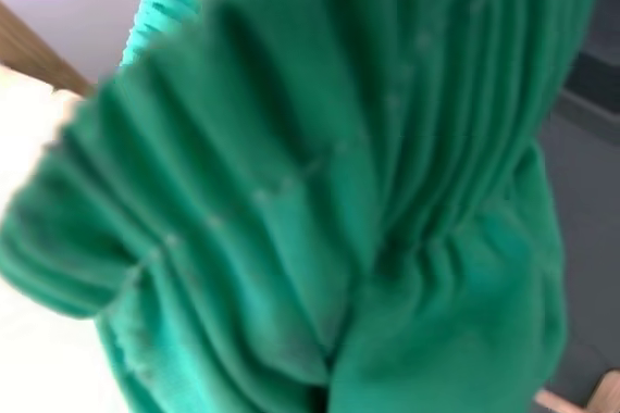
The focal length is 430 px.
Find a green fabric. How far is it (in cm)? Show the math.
Pixel: (337, 268)
Edges: (7, 215), (557, 226)
Size in pixels = √((557 − 7)² + (226 − 215)²) = 550 px
Physical size ≈ 9.6 cm
Distance from the camera = focal length × physical size ÷ size in pixels = 430 × 9.6 ÷ 550 = 7.5 cm
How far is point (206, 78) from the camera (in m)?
0.060
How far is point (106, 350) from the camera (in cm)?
7.3
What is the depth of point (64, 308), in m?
0.071
